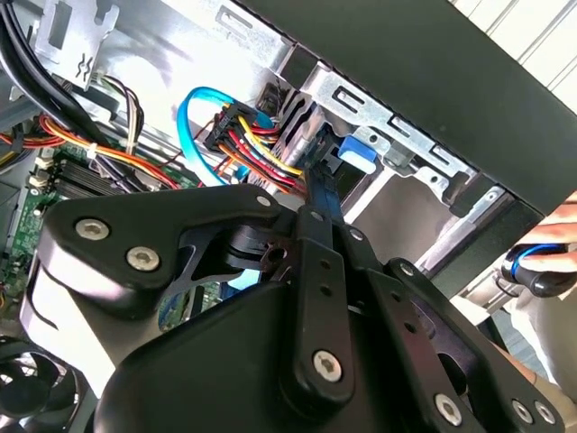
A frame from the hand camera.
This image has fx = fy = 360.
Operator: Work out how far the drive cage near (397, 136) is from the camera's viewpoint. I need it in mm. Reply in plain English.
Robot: 138 millimeters or so.
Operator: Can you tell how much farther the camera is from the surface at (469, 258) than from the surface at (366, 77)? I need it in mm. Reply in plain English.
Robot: My estimate is 43 millimeters.
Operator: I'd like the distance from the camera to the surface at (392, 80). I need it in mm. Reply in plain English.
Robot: It's 123 millimeters away.
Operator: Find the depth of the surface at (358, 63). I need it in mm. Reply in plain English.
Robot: Close to 119 millimeters.
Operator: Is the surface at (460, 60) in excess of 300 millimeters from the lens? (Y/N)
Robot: N.
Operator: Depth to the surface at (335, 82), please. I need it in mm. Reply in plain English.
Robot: About 126 millimeters.
